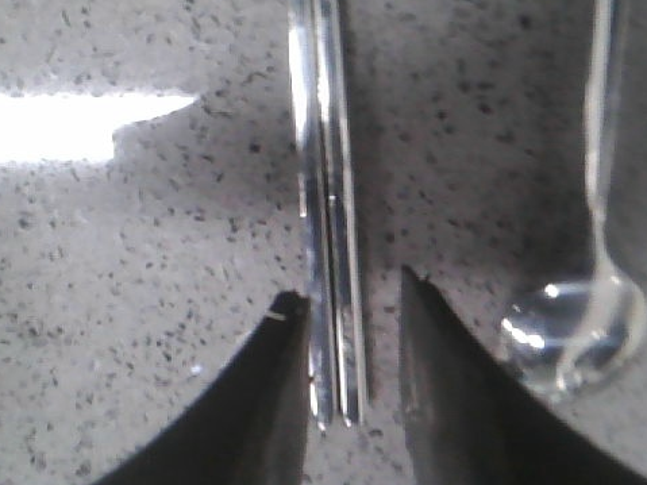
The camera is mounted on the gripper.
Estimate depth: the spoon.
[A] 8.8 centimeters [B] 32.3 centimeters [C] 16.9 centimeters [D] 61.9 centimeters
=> C
